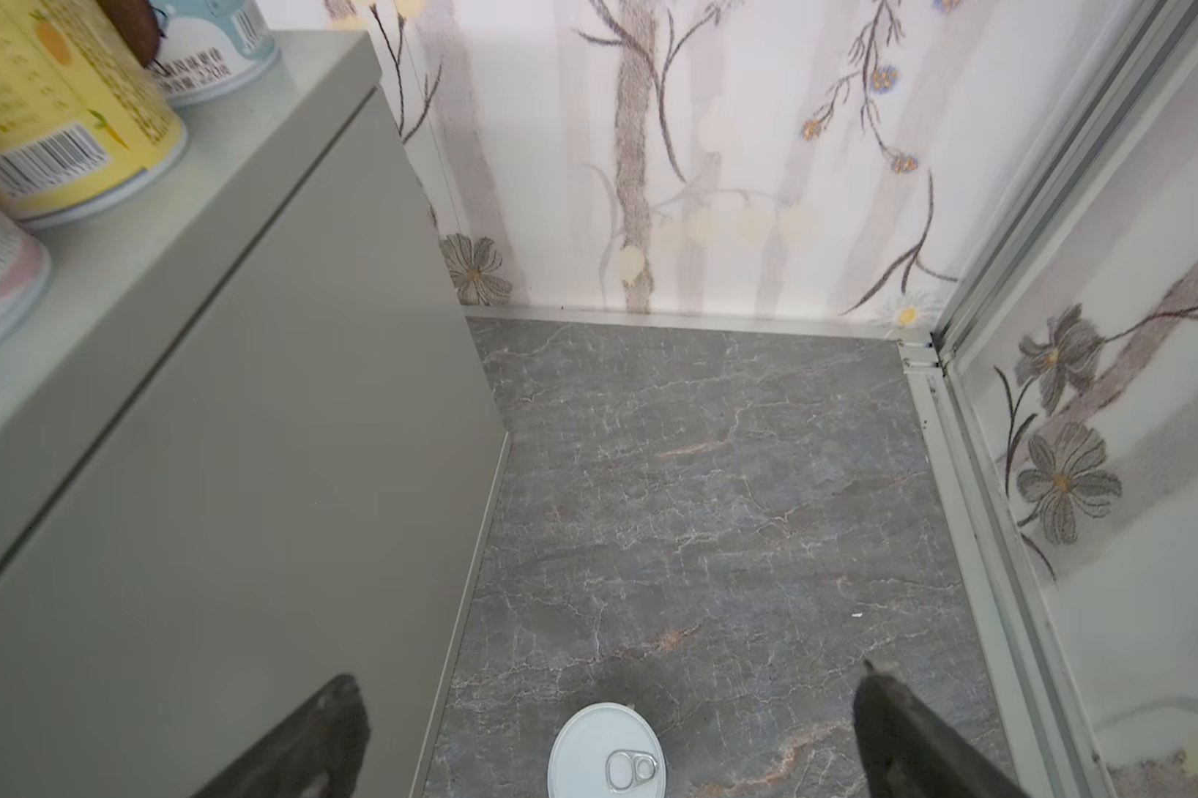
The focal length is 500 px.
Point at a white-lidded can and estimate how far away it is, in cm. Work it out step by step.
Pixel: (607, 773)
Endpoints: (547, 778), (666, 778)
Apparent span = 666 − 547 = 119 px
Physical span ≈ 7.6 cm
Distance from the camera = focal length × physical span ÷ apparent span = 500 × 7.6 ÷ 119 = 31.9 cm
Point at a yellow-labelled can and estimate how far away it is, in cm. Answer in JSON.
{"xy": [21, 86], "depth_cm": 14.2}
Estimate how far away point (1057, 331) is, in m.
0.47
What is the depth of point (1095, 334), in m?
0.43
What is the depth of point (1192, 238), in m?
0.35
